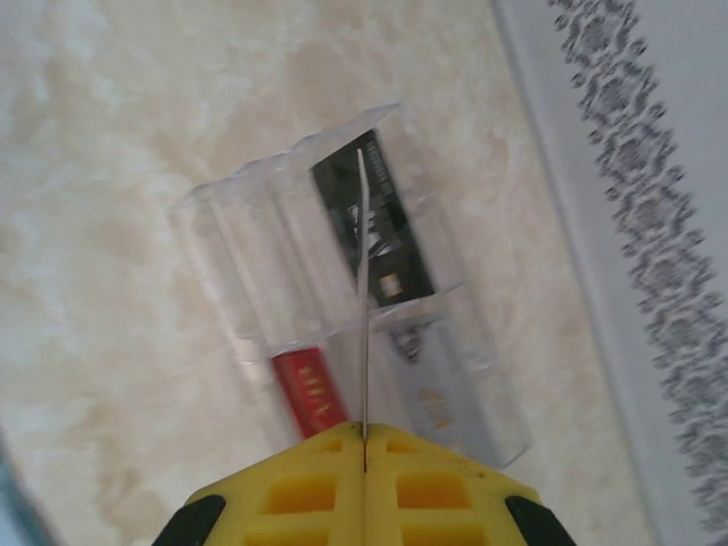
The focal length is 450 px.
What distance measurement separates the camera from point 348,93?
337mm

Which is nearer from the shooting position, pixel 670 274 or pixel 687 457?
pixel 670 274

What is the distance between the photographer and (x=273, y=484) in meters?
0.070

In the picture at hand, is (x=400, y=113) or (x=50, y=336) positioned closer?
(x=50, y=336)

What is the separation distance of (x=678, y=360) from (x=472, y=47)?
1.204 ft

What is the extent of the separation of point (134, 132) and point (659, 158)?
431 millimetres

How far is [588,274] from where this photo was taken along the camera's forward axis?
473mm

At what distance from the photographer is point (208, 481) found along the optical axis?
24.5 cm

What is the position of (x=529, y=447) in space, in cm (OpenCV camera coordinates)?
(14.4, 14.8, 38.7)

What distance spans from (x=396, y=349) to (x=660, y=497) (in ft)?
1.418

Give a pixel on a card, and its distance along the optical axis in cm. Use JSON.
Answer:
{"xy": [394, 256], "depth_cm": 22.7}

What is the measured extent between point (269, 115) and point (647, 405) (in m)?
0.471

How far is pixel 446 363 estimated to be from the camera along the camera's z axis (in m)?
0.223

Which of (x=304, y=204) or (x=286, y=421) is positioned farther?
(x=304, y=204)

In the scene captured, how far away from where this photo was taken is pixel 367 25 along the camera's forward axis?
357mm

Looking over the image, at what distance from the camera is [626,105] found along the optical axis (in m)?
0.417

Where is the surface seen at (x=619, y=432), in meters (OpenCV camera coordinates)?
(0.268, 0.163, 0.465)

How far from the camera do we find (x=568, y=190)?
1.550 ft
